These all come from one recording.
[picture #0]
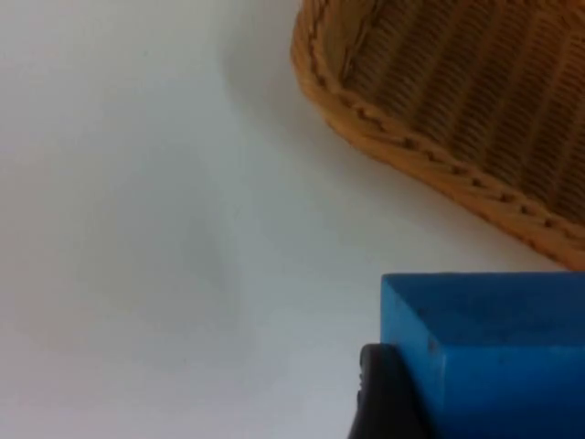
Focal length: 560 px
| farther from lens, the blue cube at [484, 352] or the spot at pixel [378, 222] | The spot at pixel [378, 222] |
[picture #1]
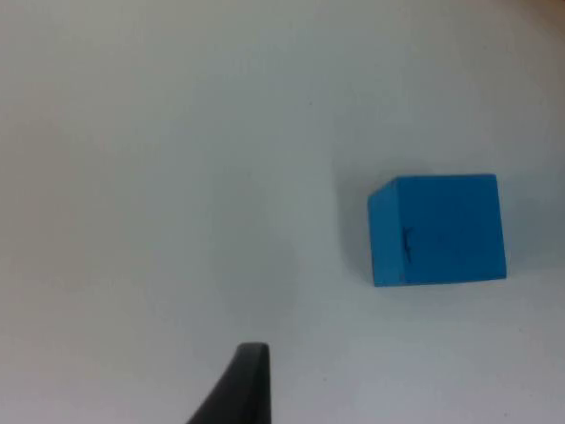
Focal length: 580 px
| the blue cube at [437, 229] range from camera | 26.7 centimeters |
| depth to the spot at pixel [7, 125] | 30.1 centimeters |
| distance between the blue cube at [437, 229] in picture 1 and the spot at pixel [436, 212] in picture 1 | 0.8 centimeters |
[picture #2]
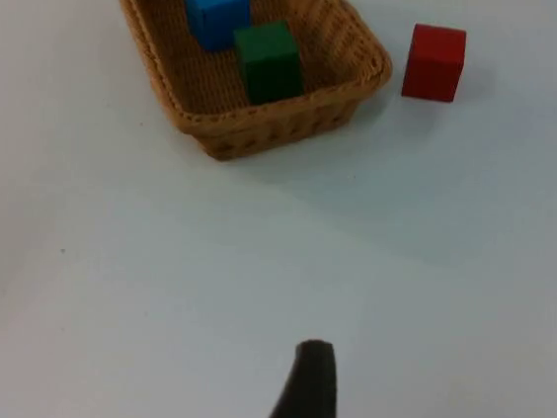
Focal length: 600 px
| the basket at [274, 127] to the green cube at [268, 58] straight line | 6.3 centimeters |
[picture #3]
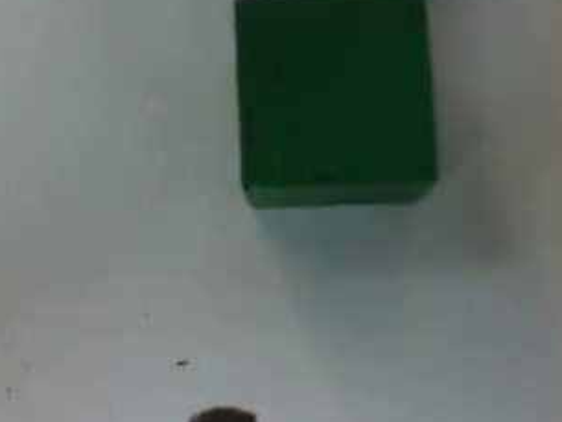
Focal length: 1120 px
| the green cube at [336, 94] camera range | 27.6 centimeters |
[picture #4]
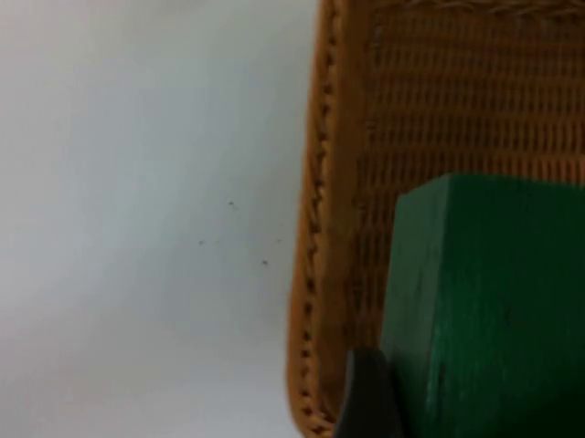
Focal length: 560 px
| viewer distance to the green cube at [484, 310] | 8.3 centimeters |
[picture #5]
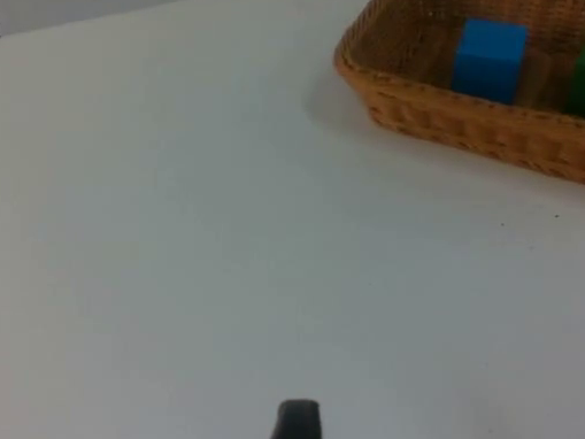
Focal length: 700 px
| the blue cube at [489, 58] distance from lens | 55.1 centimeters |
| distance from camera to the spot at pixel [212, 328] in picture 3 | 31.6 centimeters |
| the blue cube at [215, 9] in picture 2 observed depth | 56.6 centimeters |
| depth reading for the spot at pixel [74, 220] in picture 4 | 31.6 centimeters |
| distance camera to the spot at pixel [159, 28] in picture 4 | 34.6 centimeters |
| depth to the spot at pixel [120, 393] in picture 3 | 31.3 centimeters |
